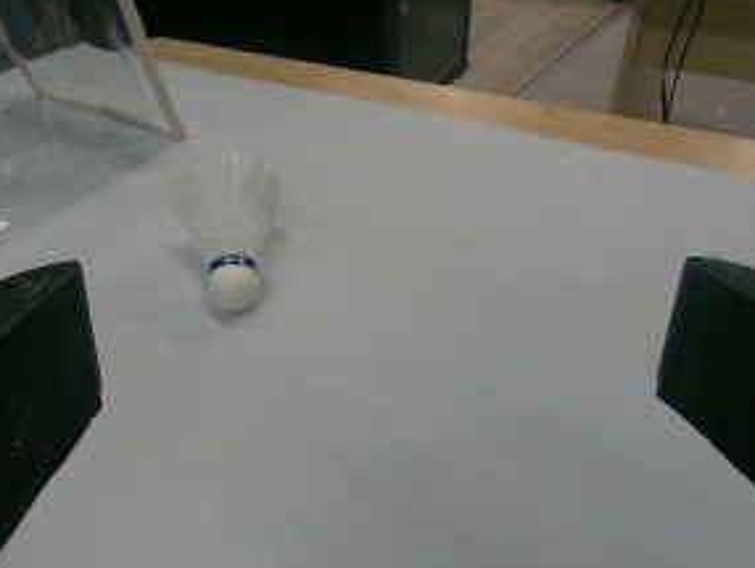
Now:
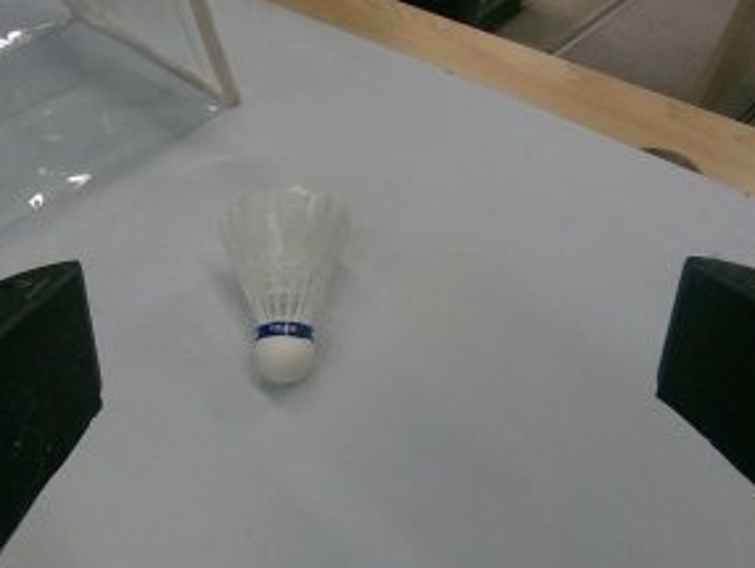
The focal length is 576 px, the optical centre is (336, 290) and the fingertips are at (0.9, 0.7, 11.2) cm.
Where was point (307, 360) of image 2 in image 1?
[253, 287]
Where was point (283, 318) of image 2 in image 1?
[229, 252]
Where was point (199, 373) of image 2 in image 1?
[162, 317]
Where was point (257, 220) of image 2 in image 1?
[199, 182]
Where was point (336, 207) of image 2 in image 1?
[266, 169]
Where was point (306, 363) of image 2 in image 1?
[253, 289]
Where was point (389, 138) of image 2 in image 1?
[313, 146]
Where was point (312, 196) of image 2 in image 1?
[244, 160]
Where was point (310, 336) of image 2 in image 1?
[253, 267]
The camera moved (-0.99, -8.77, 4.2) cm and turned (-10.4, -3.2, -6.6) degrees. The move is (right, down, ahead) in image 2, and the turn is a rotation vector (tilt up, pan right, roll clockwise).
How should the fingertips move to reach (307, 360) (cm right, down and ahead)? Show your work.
Match in image 1: (253, 287)
Lens distortion: small
Corrected for the turn = (253, 287) rotated by (10.4, 3.2, 6.6) degrees = (291, 174)
Parallax in y = 174 - 360 = -186 px
Pixels from centre = 174 - 290 = -116 px
Depth = (focal length * move down - pixels from centre * move ahead) / parallax = (576 * (-8.77) - (-116) * 4.2) / (-186) = (-5051.52 - (-487.2)) / (-186) = -4564.32 / (-186) = 24.5 cm
Right of the camera = (x - centre x) * depth / focal length = (307 - 336) * 24.5 / 576 = -1.2 cm
Down from the camera = (y - centre y) * depth / focal length = (360 - 290) * 24.5 / 576 = 3.0 cm
From the fingertips = (right, down, depth) - fingertips = (-1.2, 3.0, 24.5) - (0.9, 0.7, 11.2) = (-2.1, 2.3, 13.3) cm
Is that point where the fingertips would close? no
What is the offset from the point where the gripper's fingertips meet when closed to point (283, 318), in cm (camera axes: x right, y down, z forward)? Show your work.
Match in image 1: (229, 252)
Lens distortion: small
Corrected for the turn = (229, 252) rotated by (10.4, 3.2, 6.6) degrees = (271, 135)
Parallax in y = 135 - 318 = -183 px
Pixels from centre = 135 - 290 = -155 px
Depth = (focal length * move down - pixels from centre * move ahead) / parallax = (576 * (-8.77) - (-155) * 4.2) / (-183) = (-5051.52 - (-651)) / (-183) = -4400.52 / (-183) = 24.0 cm
Right of the camera = (x - centre x) * depth / focal length = (283 - 336) * 24.0 / 576 = -2.2 cm
Down from the camera = (y - centre y) * depth / focal length = (318 - 290) * 24.0 / 576 = 1.2 cm
From the fingertips = (right, down, depth) - fingertips = (-2.2, 1.2, 24.0) - (0.9, 0.7, 11.2) = (-3.1, 0.5, 12.8) cm
Is that point where the fingertips would close? no
